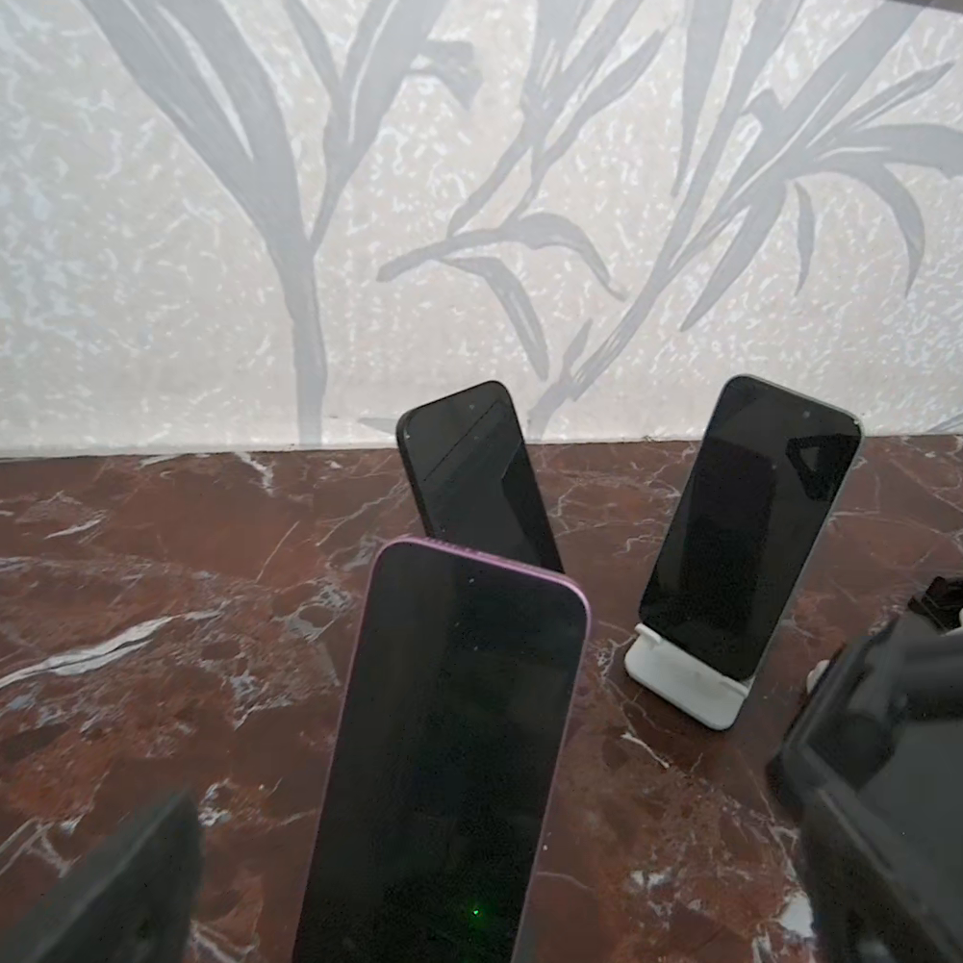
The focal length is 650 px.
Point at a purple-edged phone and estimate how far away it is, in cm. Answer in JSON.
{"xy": [441, 781], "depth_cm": 20.3}
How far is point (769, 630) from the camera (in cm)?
34.1
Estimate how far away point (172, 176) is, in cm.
44.6
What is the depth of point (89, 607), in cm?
37.4
